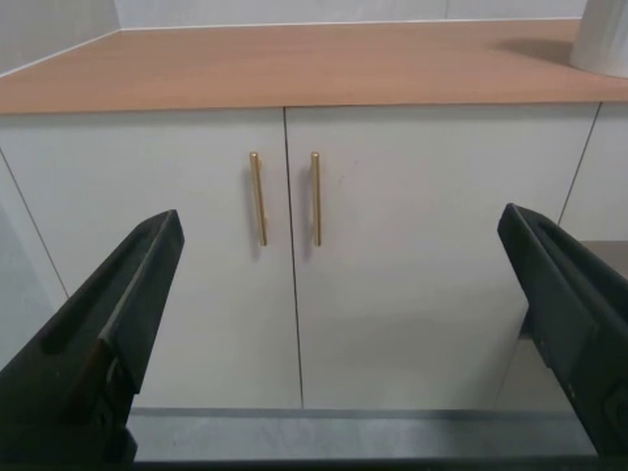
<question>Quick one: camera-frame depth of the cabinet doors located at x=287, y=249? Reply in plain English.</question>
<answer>The depth is 0.660 m.</answer>
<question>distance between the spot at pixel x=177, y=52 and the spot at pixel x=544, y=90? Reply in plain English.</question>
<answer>Around 0.593 m, point to point.</answer>
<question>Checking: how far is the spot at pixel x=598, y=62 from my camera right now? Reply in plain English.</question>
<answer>Close to 0.547 m.</answer>
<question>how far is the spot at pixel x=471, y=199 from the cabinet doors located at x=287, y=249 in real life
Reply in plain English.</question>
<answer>Around 0.279 m, point to point.</answer>
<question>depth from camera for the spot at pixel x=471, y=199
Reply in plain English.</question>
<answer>Approximately 0.607 m.</answer>
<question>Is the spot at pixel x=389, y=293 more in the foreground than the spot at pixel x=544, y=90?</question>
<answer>no</answer>
